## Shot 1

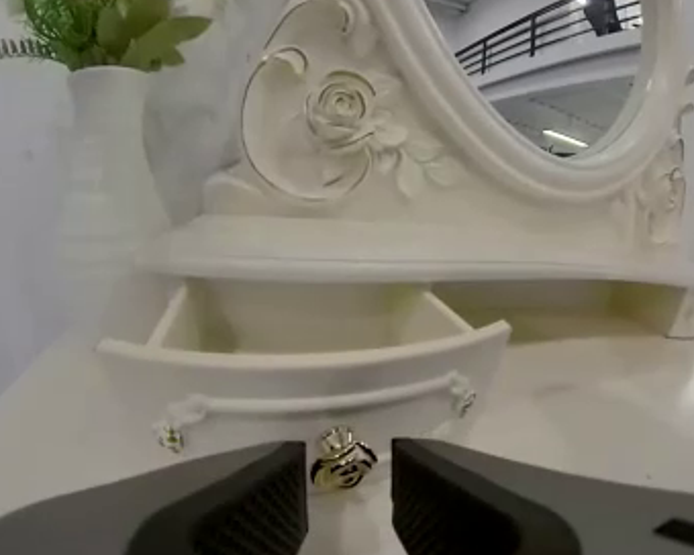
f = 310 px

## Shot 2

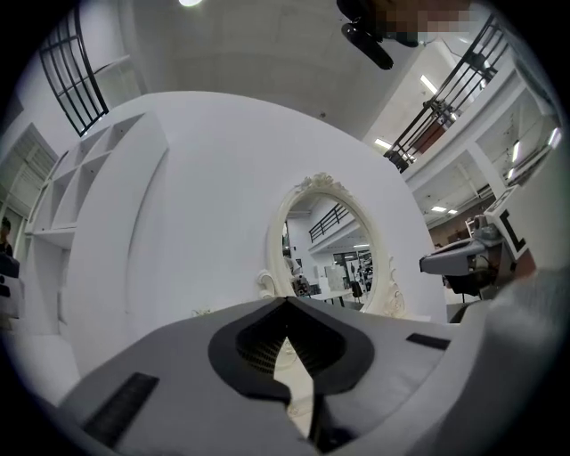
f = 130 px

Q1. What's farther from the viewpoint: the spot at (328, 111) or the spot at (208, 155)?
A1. The spot at (328, 111).

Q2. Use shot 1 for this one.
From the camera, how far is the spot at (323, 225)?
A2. 265 millimetres.

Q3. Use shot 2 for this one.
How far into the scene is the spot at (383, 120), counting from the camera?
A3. 3398 millimetres.

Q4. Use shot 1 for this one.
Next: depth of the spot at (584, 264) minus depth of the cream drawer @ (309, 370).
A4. 118 millimetres.

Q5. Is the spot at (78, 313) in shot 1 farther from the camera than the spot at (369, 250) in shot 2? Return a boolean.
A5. False

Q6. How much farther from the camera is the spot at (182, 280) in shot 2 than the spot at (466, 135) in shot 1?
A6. 106 millimetres.

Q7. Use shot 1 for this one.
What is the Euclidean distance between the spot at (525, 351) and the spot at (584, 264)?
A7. 95 millimetres.

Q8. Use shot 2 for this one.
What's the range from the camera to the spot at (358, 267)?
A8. 561 millimetres.

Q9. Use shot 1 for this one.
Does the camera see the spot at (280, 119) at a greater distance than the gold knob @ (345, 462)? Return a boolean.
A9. True

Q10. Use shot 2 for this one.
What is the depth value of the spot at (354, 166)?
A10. 830 millimetres.

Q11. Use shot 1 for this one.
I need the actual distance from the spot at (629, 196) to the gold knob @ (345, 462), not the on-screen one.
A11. 497 millimetres.

